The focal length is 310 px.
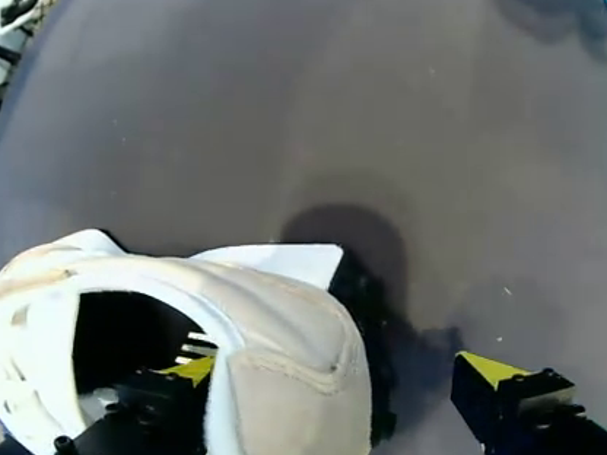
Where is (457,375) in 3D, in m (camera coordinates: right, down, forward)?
(0.054, 0.054, 0.091)

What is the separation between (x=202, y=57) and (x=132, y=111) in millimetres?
59

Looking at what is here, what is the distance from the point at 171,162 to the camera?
0.167m

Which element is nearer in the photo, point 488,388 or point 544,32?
point 488,388

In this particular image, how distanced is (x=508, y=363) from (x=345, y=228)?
0.123 metres

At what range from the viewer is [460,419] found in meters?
0.136

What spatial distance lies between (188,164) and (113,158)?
0.214 ft

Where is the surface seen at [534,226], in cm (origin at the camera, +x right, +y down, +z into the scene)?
(12.7, -0.2, 13.5)

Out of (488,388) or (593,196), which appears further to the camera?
(593,196)

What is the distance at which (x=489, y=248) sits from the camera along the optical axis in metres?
0.139

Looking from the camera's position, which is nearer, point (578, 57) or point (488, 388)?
point (488, 388)

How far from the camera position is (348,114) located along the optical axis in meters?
0.153

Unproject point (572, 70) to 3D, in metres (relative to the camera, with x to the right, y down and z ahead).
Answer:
(0.182, -0.118, 0.132)

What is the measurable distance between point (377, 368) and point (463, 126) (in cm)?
13.9

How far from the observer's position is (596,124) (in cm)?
12.8

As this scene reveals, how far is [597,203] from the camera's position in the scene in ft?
0.417

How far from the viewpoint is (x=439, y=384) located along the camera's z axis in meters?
0.139

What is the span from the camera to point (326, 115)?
0.508ft

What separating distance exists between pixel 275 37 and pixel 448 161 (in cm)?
12.6

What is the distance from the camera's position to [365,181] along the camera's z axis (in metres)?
0.150

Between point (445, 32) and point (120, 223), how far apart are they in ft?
0.767
